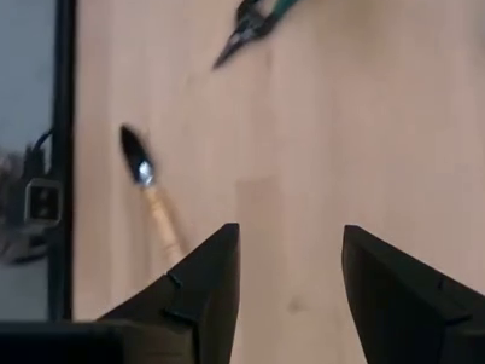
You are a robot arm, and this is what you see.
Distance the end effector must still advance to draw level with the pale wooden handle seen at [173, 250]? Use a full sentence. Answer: The fingertips would draw level with the pale wooden handle seen at [173, 250] after a forward move of 24 cm.
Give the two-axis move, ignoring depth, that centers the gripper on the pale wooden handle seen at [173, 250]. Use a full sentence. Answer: To face the pale wooden handle seen at [173, 250] head-on, the hand should translate 9 cm to the left and 15 cm down.
